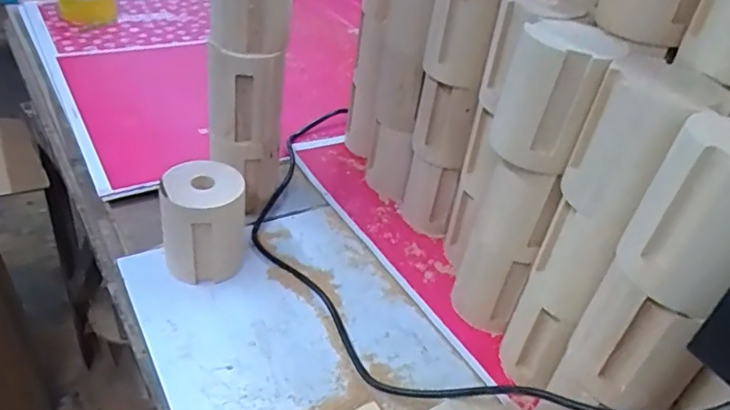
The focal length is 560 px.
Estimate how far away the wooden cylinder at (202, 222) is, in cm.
57.0
